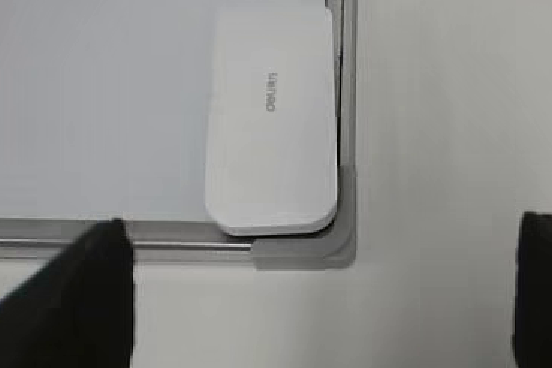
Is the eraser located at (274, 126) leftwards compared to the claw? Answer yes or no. yes
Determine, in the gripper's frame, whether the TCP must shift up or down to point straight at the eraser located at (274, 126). down
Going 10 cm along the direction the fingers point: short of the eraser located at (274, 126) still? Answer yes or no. yes
